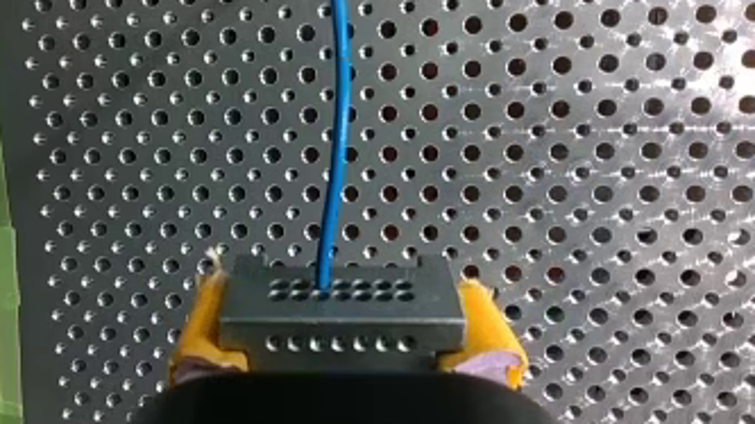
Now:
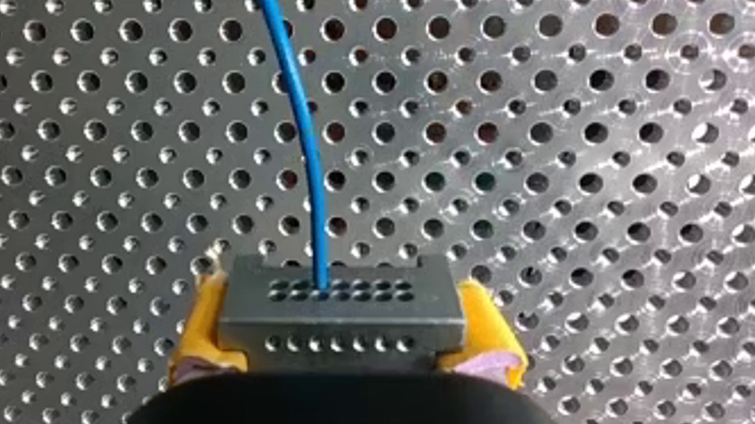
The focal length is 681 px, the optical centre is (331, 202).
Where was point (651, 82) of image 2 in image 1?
[686, 277]
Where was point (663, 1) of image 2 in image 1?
[691, 219]
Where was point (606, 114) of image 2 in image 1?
[650, 303]
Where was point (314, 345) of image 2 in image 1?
moved
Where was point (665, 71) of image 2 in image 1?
[696, 271]
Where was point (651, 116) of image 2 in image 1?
[688, 305]
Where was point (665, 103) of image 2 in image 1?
[698, 295]
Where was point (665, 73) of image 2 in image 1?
[697, 272]
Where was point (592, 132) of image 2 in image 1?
[641, 314]
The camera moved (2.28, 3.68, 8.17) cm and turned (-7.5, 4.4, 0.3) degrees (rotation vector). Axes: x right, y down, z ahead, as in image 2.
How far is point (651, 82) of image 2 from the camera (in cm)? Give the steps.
In image 1: (686, 277)
Lens distortion: small
Without the rotation = (686, 277) rotated by (7.5, -4.4, -0.3) degrees = (620, 185)
Shift in y = 185 - 82 = 103 px
Pixels from centre = 185 - 202 = -17 px
Depth = (focal length * move down - pixels from centre * move ahead) / shift = (681 * 3.68 - (-17) * 8.17) / 103 = (2506.08 - (-138.89)) / 103 = 2644.97 / 103 = 25.7 cm
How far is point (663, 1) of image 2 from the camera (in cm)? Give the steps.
In image 1: (691, 219)
Lens distortion: small
Without the rotation = (691, 219) rotated by (7.5, -4.4, -0.3) degrees = (628, 129)
Shift in y = 129 - 1 = 128 px
Pixels from centre = 129 - 202 = -73 px
Depth = (focal length * move down - pixels from centre * move ahead) / shift = (681 * 3.68 - (-73) * 8.17) / 128 = (2506.08 - (-596.41)) / 128 = 3102.49 / 128 = 24.2 cm
